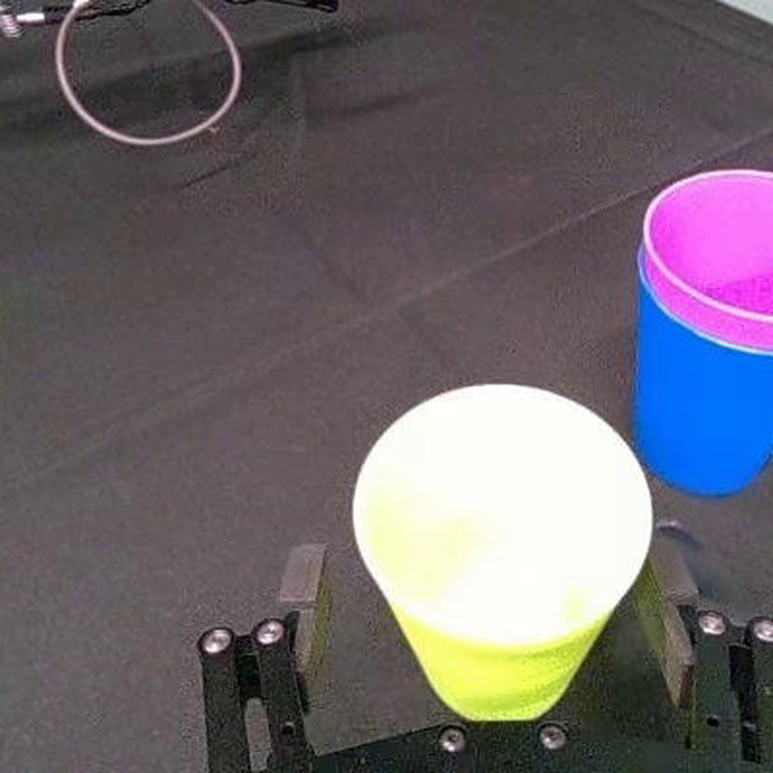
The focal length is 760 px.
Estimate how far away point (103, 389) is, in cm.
30.1
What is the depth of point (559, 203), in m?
0.373
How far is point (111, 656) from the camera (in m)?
0.226
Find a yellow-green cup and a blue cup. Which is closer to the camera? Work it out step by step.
Yellow-green cup: at (501, 501), depth ≈ 18.5 cm
Blue cup: at (717, 404), depth ≈ 21.4 cm
Depths: 18.5 < 21.4
Closer to the camera: yellow-green cup
